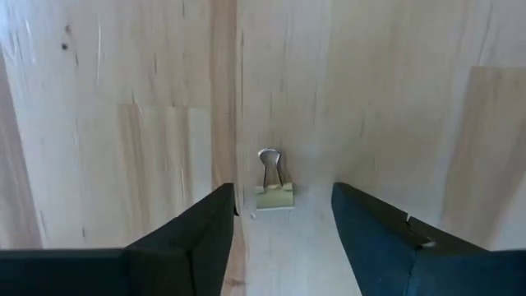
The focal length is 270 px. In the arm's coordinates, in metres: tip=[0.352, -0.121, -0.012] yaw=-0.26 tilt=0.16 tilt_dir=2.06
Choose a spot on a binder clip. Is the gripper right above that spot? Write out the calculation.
Binder clip: at (274, 194)
Spot straight below the gripper: (289, 192)
Offset right in the picture ≈ -0.006 m
Offset up in the picture ≈ -0.002 m
Picture right, in the arm's axes = (cos(yaw), sin(yaw)) = (cos(-0.26), sin(-0.26)) = (0.966, -0.257)
Picture up, in the arm's axes = (-sin(yaw), cos(yaw)) = (0.257, 0.966)
Move = offset right · picture right + offset up · picture up = -0.006 · (0.966, -0.257) + (-0.002) · (0.257, 0.966) = (-0.006, 0.000) m
New position = tip + move = (0.352, -0.121) + (-0.006, 0.000) = (0.346, -0.121) m
Length of the move = √((-0.006)² + 0.000²) = 0.006 m
Lined up (within 0.02 m)? 0.006 < 0.02, so yes
